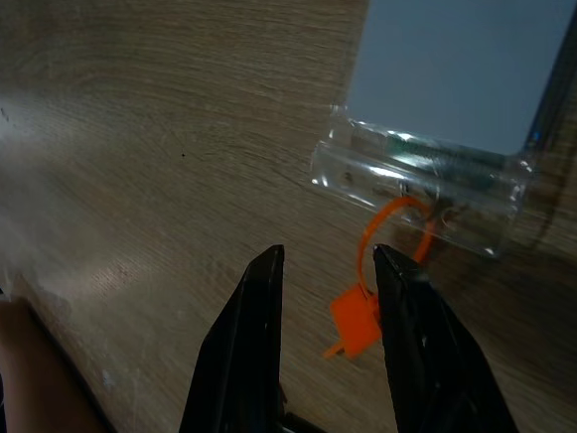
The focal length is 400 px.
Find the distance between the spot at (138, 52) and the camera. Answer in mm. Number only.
210

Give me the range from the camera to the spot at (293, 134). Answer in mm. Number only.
147

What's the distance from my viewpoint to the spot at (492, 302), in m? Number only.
0.109

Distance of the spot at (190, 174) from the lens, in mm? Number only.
199

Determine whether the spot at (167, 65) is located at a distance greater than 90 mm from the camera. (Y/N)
Y.

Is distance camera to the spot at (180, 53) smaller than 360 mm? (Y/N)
Y.

